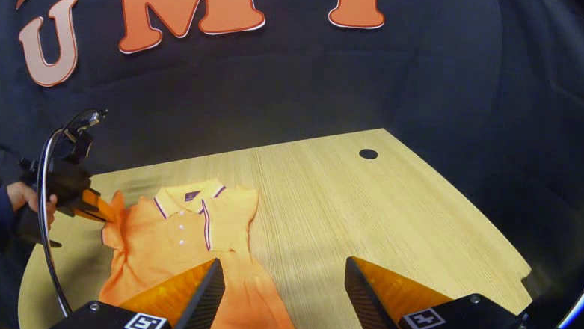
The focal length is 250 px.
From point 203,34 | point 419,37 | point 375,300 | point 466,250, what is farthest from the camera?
point 419,37

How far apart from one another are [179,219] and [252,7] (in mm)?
532

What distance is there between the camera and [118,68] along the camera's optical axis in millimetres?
432

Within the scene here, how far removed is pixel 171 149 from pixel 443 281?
2.363 feet

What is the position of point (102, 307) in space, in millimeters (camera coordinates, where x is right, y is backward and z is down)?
(-77, -57, 68)

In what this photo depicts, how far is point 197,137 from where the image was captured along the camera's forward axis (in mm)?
616

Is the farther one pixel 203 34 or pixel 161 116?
pixel 161 116

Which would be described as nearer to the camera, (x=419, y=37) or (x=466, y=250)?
(x=466, y=250)

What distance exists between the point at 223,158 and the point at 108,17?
54.5 cm

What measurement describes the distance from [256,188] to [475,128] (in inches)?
33.89

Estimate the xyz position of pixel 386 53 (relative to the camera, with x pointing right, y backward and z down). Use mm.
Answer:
(256, -542, -334)

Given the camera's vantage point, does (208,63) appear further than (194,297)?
Yes

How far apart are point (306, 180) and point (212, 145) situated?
0.295 meters

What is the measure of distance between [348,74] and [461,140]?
1.858 ft

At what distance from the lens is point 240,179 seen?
0.548m

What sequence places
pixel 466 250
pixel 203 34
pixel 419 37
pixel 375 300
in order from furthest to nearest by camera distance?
pixel 419 37, pixel 203 34, pixel 466 250, pixel 375 300

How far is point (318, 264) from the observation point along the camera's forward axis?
340 mm

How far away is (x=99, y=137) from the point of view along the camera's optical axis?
0.533m

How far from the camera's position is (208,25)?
422mm

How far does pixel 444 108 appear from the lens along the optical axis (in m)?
0.671

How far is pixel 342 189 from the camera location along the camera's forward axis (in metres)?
0.496

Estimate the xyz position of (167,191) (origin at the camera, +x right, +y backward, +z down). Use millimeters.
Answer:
(-288, -502, 71)

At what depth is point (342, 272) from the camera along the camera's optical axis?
1.060 ft
